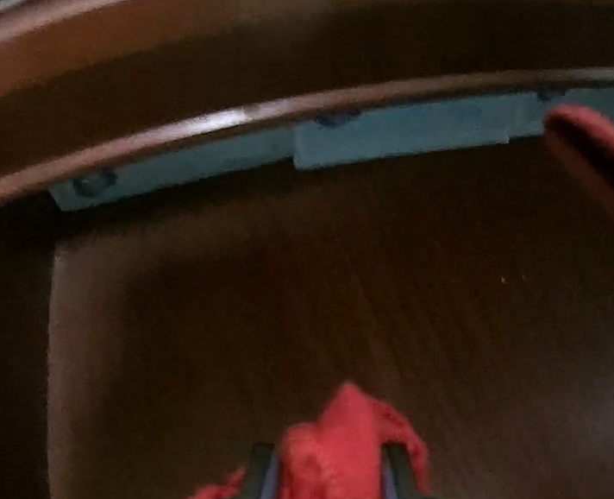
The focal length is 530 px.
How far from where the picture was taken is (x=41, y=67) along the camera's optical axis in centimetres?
9.3

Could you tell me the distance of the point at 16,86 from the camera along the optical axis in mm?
94

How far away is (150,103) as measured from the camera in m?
0.107

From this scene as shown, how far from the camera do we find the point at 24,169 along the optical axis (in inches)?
4.28

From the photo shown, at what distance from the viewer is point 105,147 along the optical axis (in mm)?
111

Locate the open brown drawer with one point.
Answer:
(516, 359)

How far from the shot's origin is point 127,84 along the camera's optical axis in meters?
0.102

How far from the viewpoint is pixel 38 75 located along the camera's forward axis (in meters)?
0.094

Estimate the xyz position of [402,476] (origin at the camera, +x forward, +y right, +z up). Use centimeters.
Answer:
(9.4, 1.8, -4.4)

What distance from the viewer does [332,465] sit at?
103 millimetres
